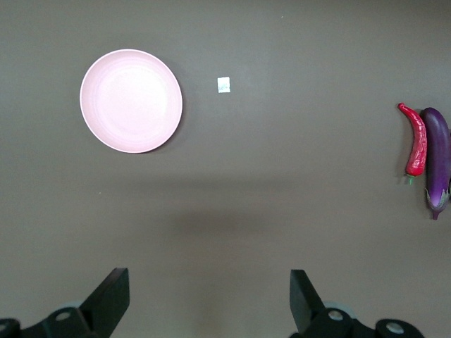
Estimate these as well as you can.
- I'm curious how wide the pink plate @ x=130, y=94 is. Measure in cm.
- 19.9 cm
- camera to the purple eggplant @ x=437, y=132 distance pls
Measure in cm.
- 55.6 cm
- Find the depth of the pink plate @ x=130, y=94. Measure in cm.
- 54.9 cm
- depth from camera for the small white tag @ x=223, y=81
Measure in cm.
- 55.2 cm
